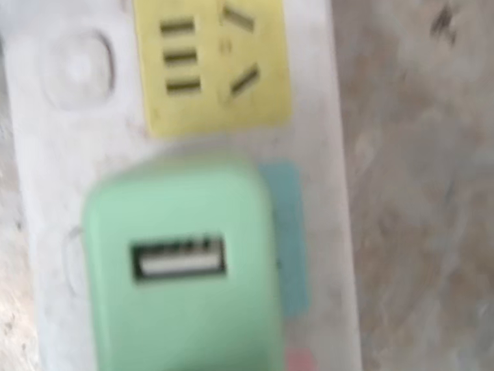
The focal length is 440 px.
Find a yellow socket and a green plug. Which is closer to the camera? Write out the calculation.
Yellow socket: at (214, 53), depth ≈ 10.1 cm
Green plug: at (184, 283), depth ≈ 5.7 cm
Comparison: 5.7 < 10.1
Answer: green plug
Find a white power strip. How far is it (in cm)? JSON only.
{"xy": [34, 121], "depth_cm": 10.4}
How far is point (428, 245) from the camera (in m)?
0.133
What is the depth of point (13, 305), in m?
0.138
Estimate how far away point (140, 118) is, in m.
0.103
